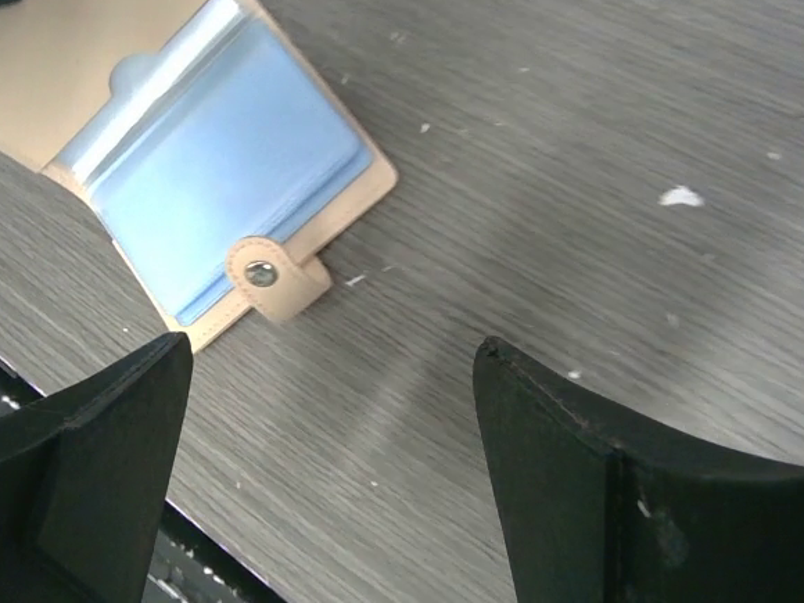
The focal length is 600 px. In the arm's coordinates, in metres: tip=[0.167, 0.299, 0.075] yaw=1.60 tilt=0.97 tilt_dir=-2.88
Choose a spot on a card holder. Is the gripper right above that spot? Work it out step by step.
Card holder: pixel (222, 162)
Going straight down, the gripper lands at: (388, 338)
Offset right in the picture ≈ -0.057 m
Offset up in the picture ≈ 0.064 m
Picture right, in the arm's axes = (cos(yaw), sin(yaw)) = (cos(1.60), sin(1.60)) = (-0.029, 1.000)
Picture up, in the arm's axes = (-sin(yaw), cos(yaw)) = (-1.000, -0.029)
Move = offset right * picture right + offset up * picture up = -0.057 * (-0.029, 1.000) + 0.064 * (-1.000, -0.029) = (-0.062, -0.059) m
Goal = tip + move = (0.167, 0.299) + (-0.062, -0.059) = (0.105, 0.240) m
Length of the move = sqrt((-0.062)^2 + (-0.059)^2) = 0.086 m
Lined up (within 0.02 m)? 0.086 >= 0.02, so no
